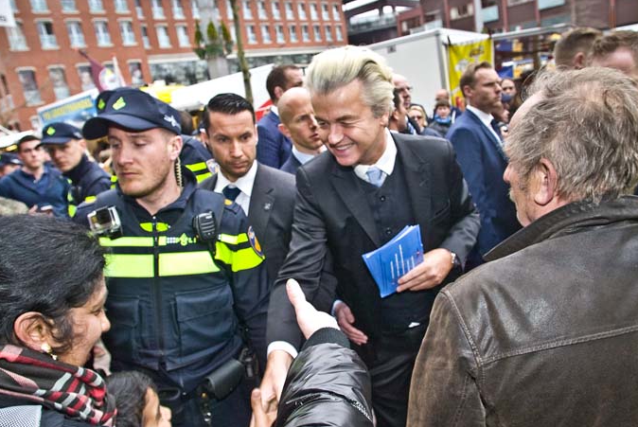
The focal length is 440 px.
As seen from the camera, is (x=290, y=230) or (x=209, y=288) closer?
(x=209, y=288)

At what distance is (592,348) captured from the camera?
99 centimetres

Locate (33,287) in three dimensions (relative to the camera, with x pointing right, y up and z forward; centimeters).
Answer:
(-78, -20, 121)

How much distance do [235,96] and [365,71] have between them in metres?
1.46

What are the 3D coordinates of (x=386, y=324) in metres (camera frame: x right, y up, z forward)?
(0.34, -0.56, 2.22)

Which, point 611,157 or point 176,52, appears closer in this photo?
point 611,157

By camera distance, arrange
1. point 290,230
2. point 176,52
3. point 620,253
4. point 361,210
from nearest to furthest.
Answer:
point 620,253 < point 361,210 < point 290,230 < point 176,52

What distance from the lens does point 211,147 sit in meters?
3.24

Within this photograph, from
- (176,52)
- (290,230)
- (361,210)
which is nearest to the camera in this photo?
(361,210)

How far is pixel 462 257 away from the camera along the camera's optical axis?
219 cm

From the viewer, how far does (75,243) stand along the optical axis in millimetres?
1358

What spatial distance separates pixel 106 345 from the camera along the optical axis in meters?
2.22

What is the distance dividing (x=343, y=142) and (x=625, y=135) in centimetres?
117

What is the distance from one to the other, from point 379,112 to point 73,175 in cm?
380

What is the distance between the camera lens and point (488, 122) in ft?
11.9

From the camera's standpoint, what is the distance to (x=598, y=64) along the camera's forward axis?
2843 mm

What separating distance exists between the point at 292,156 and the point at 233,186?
924 mm

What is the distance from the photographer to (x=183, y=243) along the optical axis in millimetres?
2156

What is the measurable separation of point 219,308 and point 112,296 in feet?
1.68

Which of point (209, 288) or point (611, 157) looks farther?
point (209, 288)

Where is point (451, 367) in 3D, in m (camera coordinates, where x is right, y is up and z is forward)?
(0.32, -0.37, 1.05)

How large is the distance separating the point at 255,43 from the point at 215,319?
160 feet

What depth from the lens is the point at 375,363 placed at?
2.26m
